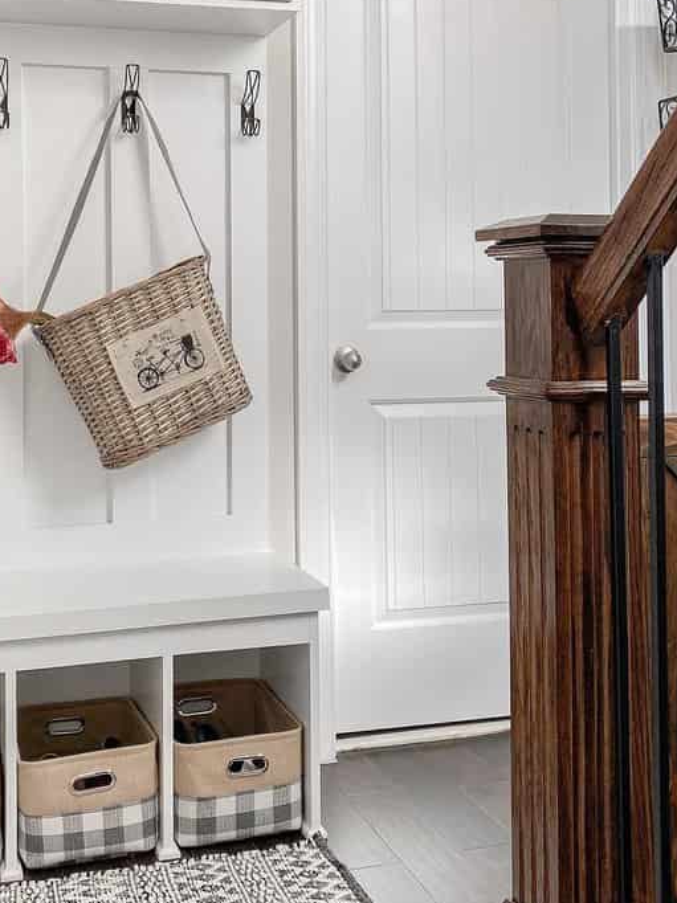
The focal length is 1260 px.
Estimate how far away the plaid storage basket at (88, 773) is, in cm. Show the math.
Edge pixels: (88, 699), (88, 863)
Actual size ≈ 31.0 cm
Size in the image = 863 − 699 = 164 px
Distance = focal length × actual size / size in the image = 1260 × 31.0 / 164 = 238.2 cm
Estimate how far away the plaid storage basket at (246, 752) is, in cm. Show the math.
Edge pixels: (236, 678), (236, 843)
Actual size ≈ 32.4 cm
Size in the image = 843 − 678 = 165 px
Distance = focal length × actual size / size in the image = 1260 × 32.4 / 165 = 247.4 cm
